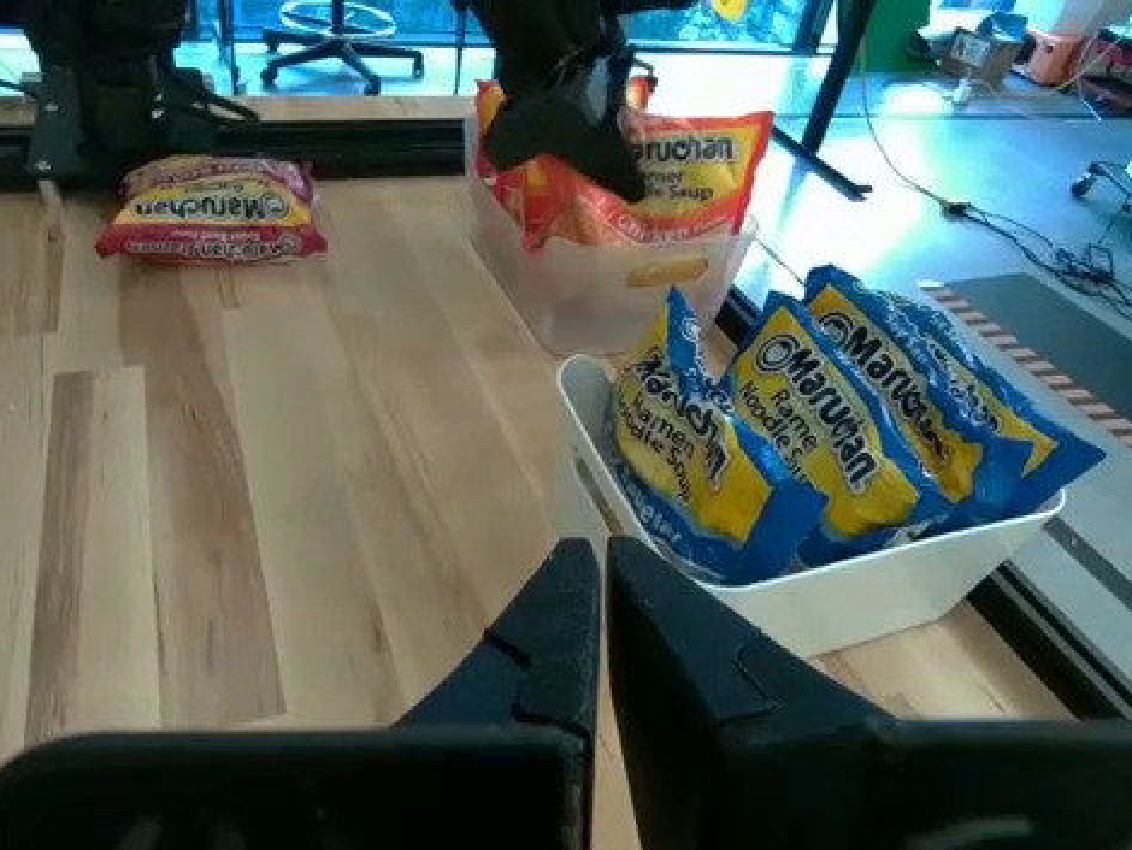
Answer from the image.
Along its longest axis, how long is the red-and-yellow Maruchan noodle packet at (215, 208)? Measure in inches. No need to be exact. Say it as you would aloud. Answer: five inches
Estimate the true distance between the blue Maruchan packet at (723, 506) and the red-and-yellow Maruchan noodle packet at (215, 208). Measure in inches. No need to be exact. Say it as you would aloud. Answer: fifteen inches
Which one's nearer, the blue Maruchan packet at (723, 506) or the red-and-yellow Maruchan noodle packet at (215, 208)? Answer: the blue Maruchan packet
